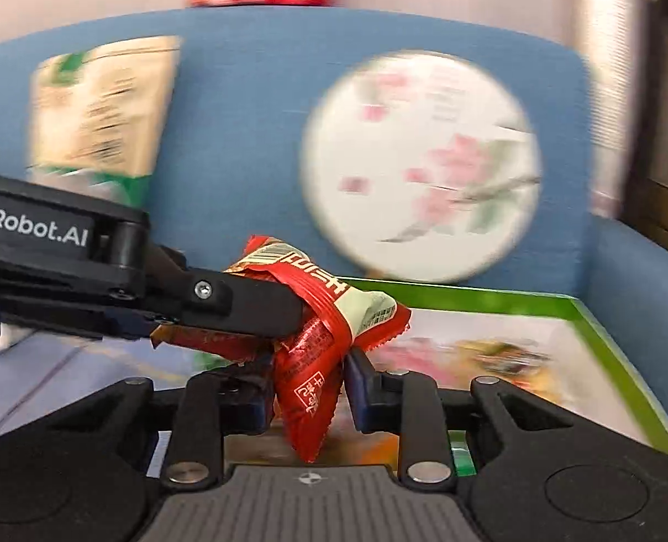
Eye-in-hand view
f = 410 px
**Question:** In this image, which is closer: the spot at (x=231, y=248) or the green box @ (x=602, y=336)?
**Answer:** Closer: the green box @ (x=602, y=336)

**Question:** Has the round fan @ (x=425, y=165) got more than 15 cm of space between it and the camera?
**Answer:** yes

